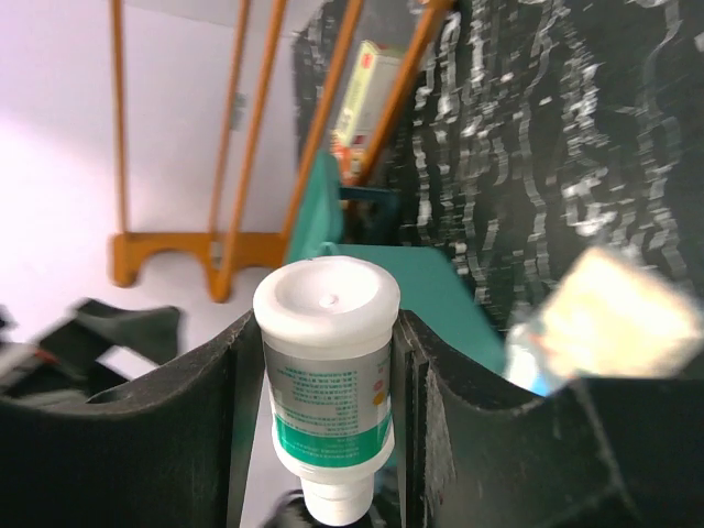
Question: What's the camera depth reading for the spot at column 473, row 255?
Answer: 15.8 inches

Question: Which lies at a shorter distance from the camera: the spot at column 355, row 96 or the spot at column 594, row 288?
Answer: the spot at column 594, row 288

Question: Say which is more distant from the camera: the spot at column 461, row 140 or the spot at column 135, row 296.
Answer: the spot at column 135, row 296

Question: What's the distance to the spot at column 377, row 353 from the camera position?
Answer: 4.9 inches

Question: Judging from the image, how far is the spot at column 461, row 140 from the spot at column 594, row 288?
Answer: 7.7 inches

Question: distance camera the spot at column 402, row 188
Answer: 19.7 inches

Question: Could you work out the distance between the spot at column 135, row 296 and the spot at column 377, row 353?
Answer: 27.0 inches

